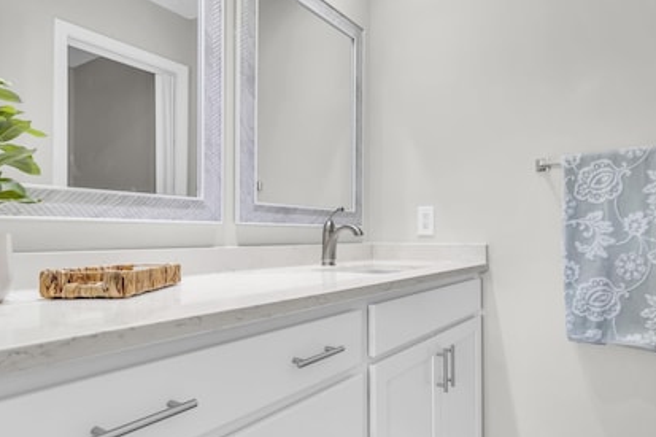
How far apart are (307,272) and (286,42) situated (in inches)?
35.6

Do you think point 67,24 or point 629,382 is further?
point 629,382

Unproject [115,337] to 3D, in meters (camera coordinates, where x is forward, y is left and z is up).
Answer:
(0.61, 0.27, -0.15)

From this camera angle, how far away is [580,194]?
1496 millimetres

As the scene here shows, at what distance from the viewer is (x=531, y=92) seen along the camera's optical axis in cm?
168

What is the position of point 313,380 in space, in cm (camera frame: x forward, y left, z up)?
(94, 3, -34)

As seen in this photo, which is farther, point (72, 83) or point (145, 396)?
point (72, 83)

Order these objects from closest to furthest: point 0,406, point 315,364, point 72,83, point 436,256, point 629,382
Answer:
point 0,406
point 315,364
point 72,83
point 629,382
point 436,256

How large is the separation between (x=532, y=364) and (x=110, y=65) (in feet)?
5.52

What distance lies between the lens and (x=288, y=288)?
102cm

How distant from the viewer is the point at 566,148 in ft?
5.22

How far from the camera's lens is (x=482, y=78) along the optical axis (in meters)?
1.81

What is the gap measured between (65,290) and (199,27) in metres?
0.92

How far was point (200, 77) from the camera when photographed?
147 centimetres

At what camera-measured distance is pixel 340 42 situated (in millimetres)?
2056

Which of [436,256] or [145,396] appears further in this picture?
[436,256]

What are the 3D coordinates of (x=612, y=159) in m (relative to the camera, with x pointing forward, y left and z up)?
(1.44, -0.96, 0.20)

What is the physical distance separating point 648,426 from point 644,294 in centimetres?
45

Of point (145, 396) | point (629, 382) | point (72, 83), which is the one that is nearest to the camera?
point (145, 396)

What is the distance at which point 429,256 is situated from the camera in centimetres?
190

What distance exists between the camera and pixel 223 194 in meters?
1.53

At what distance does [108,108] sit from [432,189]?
4.01 feet

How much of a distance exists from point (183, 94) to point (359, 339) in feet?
2.97
